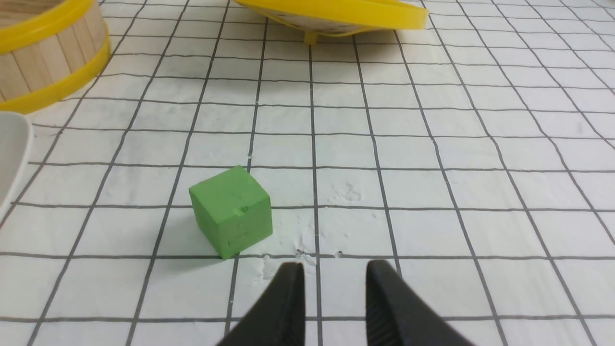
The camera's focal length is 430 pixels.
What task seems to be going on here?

The gripper seems to be moving in to pick up a small block from the surface.

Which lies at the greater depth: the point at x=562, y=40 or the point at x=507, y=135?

the point at x=562, y=40

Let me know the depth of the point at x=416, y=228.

27.8 cm

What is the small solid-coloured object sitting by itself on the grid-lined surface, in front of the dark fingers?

It is a green cube.

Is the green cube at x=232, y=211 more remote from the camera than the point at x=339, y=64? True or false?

false

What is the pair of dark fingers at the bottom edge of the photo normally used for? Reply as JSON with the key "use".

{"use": "gripping and holding objects"}

